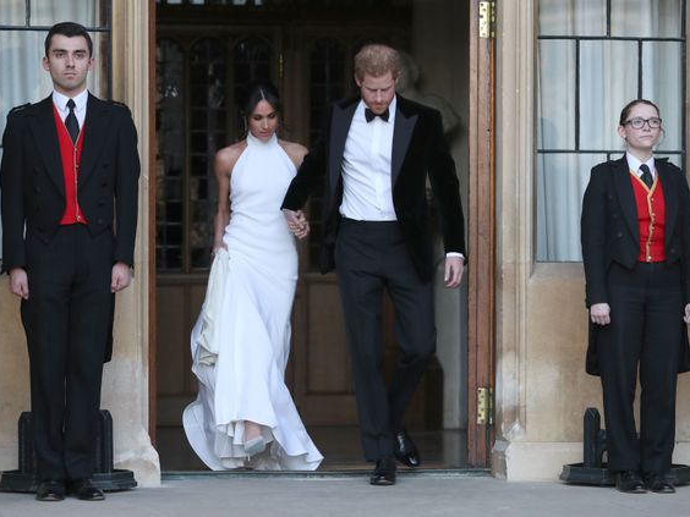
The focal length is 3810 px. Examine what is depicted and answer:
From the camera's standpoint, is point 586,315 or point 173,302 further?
point 173,302

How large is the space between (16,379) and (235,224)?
2.40 metres

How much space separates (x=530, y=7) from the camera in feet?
61.8

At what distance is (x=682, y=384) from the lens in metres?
19.0

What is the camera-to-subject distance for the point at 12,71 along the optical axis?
60.9 feet

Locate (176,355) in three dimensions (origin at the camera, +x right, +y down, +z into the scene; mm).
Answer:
(-1115, 640, 25249)

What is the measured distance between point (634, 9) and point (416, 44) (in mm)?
5377

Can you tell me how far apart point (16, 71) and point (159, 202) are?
6813mm

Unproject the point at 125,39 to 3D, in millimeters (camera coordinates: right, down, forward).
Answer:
(-1049, -1046, 18202)

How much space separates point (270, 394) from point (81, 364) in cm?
290

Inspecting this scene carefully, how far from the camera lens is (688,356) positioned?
1797 cm

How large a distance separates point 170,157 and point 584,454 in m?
7.50

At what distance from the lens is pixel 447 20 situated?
2447 centimetres

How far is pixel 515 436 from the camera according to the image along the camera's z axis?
18689 millimetres

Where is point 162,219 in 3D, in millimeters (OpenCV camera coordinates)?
(-1214, -260, 25295)

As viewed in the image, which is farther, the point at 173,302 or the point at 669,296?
the point at 173,302

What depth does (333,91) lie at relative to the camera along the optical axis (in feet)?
83.1

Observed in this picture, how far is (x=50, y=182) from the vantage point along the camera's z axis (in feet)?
55.2

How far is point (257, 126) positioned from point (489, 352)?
6.28 feet

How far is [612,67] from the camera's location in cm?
1949

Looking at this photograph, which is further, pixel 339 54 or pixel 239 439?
pixel 339 54
